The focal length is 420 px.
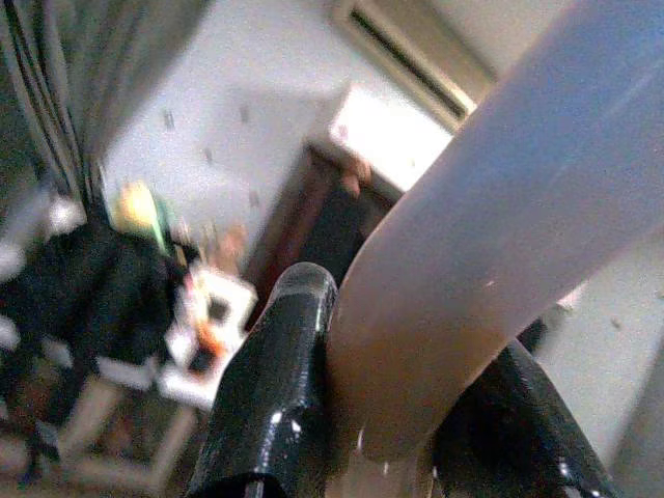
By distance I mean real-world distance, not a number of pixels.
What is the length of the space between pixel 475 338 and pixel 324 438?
0.077 ft

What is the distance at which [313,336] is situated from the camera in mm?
63

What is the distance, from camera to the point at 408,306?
0.177ft

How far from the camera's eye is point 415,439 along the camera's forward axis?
6.2cm

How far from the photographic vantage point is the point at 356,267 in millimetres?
60

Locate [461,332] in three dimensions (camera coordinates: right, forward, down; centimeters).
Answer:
(1.7, 5.4, 1.1)

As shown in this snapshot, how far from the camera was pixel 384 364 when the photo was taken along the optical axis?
0.057 m

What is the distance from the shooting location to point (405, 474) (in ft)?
0.222

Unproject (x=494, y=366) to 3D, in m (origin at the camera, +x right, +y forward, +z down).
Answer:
(0.022, 0.058, 0.017)

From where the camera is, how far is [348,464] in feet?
0.215

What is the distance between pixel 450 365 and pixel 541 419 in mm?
13

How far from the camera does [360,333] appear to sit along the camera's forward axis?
5.7cm

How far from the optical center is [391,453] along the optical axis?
0.209 ft

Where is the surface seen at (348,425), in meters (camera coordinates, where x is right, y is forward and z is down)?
(0.002, 0.062, 0.027)
